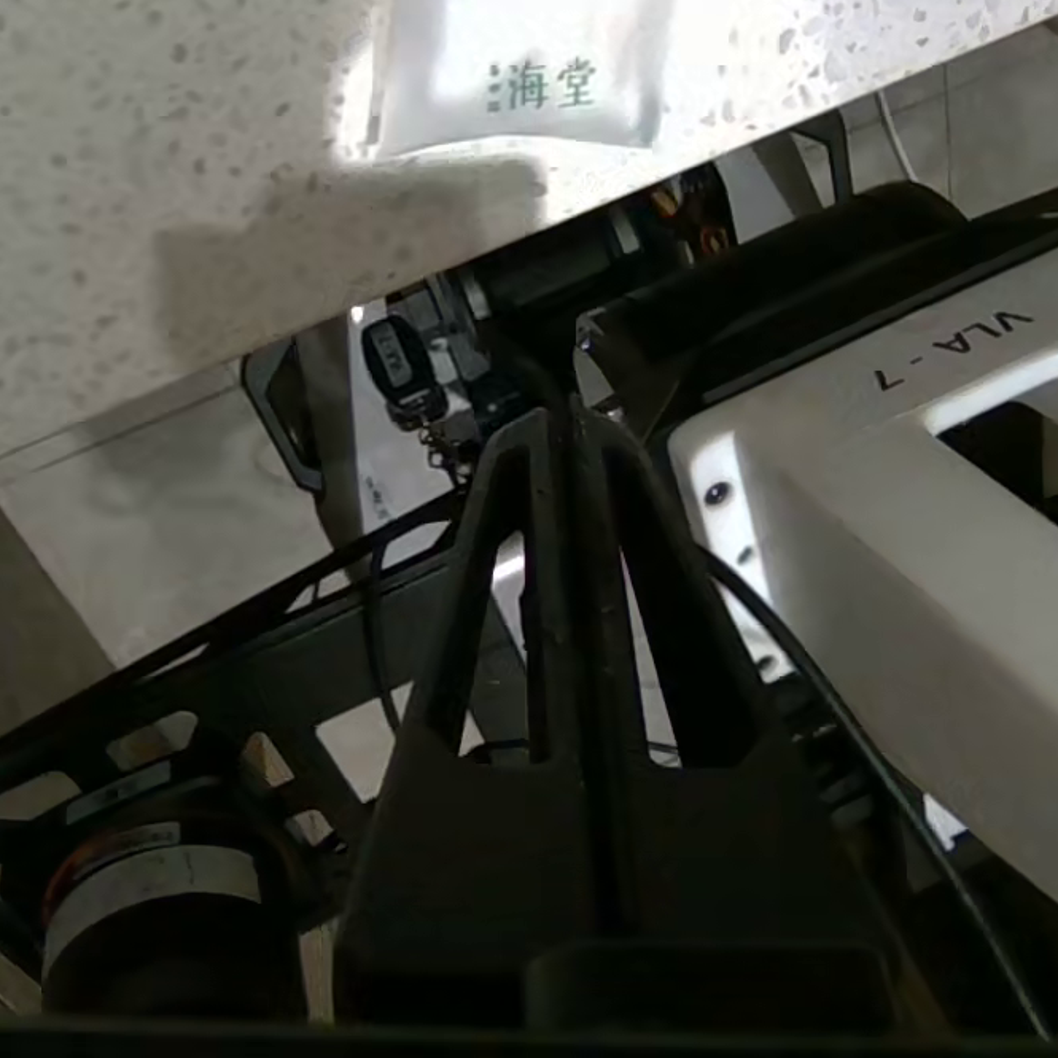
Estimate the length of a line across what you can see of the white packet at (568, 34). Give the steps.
Actual span ≈ 5.8 cm
Edges: (387, 34), (669, 34)
Span in the image = 669 − 387 = 282 px
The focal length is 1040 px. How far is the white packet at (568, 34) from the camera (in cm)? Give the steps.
Distance = focal length × actual span / span in the image = 1040 × 5.8 / 282 = 21.4 cm
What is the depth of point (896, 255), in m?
0.433
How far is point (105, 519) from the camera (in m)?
1.265
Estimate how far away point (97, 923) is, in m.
0.337
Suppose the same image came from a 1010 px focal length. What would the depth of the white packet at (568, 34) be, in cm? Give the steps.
Distance = focal length × actual span / span in the image = 1010 × 5.8 / 282 = 20.8 cm
